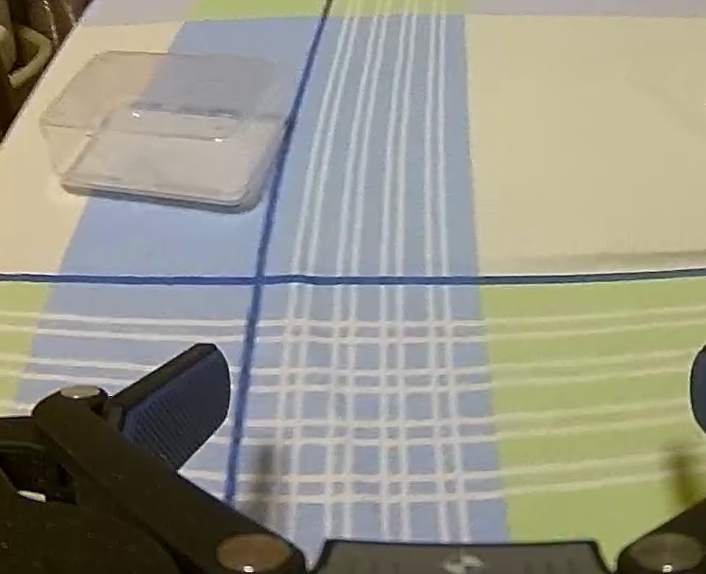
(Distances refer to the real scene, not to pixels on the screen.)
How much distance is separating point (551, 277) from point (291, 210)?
9.4cm

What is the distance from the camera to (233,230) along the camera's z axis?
0.243m

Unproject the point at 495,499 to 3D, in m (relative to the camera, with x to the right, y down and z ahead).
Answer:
(0.035, 0.057, 0.175)

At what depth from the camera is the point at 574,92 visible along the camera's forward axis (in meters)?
0.280

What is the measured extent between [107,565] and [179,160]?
8.75 inches

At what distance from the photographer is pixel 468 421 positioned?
0.625 feet

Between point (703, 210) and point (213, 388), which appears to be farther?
point (703, 210)

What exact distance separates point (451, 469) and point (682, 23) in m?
0.269

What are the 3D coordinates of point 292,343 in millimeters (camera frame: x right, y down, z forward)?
(-19, 17, 213)

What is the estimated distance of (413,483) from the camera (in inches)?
7.12

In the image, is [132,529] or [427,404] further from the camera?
[427,404]

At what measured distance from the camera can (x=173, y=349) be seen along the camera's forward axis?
21.4 cm

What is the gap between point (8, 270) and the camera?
24.0 cm

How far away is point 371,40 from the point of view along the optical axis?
31.4cm

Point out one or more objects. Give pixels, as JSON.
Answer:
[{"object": "clear plastic box", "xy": [165, 132]}]

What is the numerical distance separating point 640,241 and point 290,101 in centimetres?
15.5

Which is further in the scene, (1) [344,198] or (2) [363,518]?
(1) [344,198]

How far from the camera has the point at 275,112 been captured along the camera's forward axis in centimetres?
28.3
